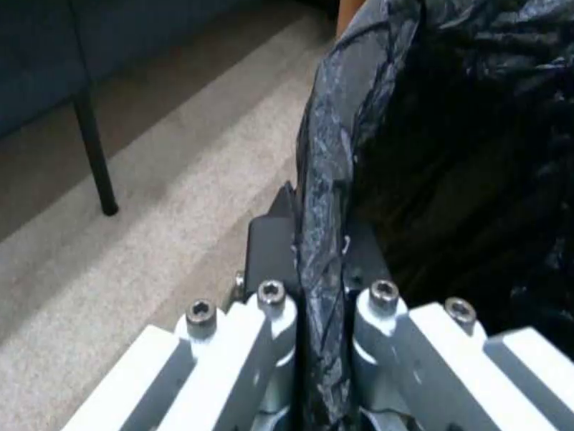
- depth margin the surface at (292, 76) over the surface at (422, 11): 83.8cm
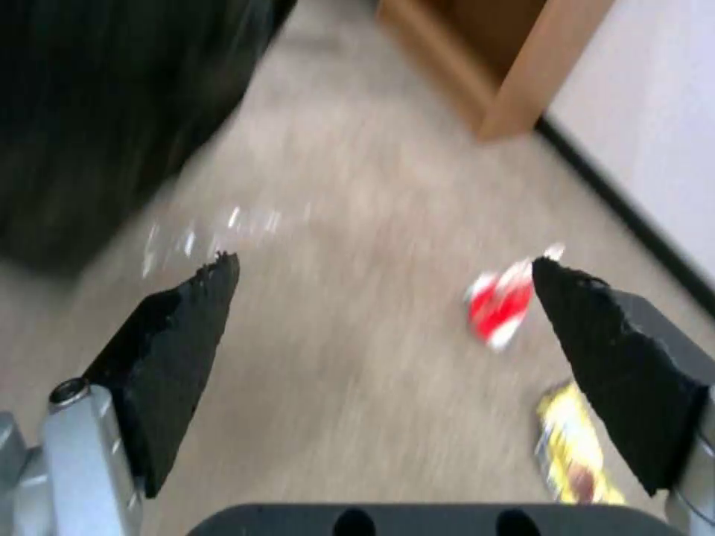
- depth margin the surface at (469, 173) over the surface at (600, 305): 69.1cm
